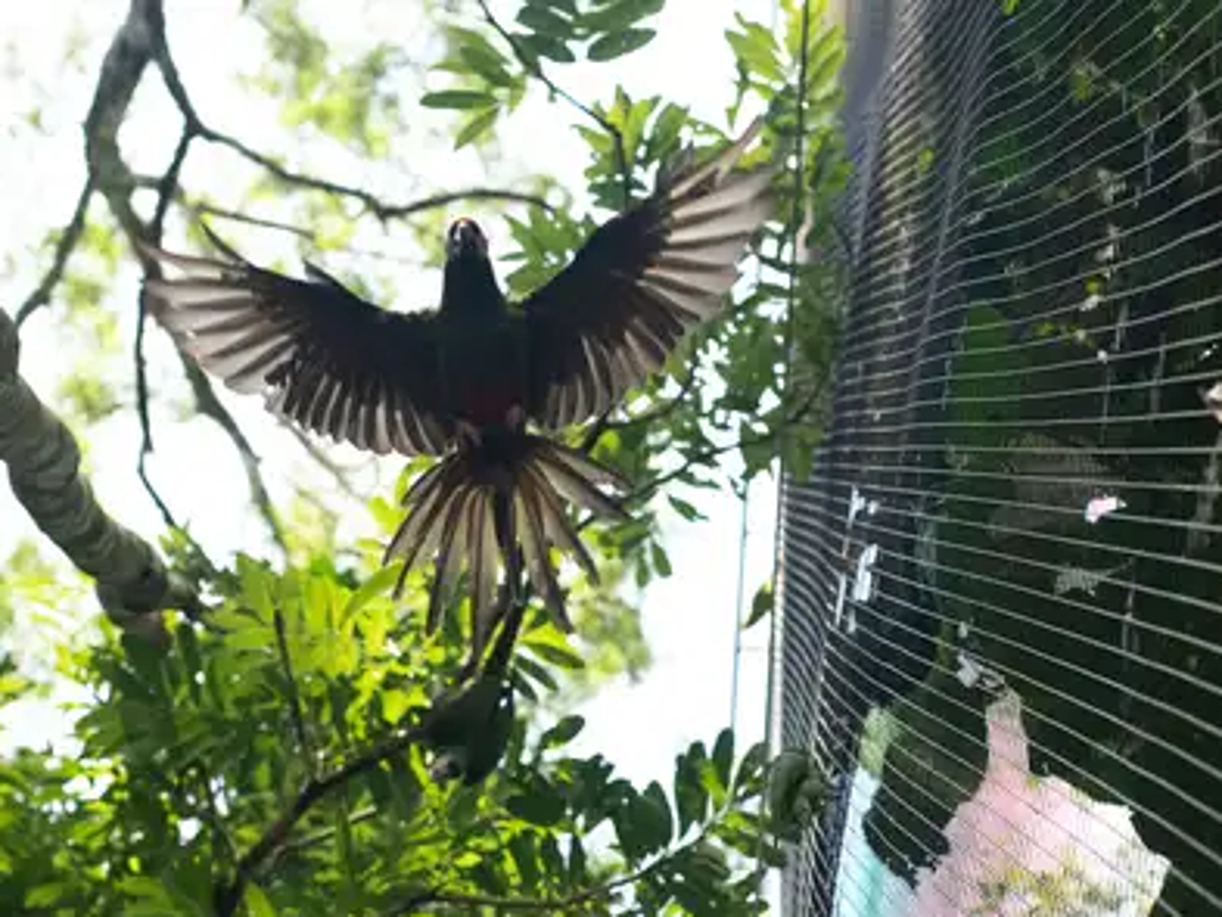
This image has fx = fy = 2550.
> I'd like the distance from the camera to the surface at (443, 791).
139.4 cm.
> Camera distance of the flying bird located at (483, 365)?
147.3 cm.
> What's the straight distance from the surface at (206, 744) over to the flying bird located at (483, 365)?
27.4 cm.
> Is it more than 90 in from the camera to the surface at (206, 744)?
Nope.
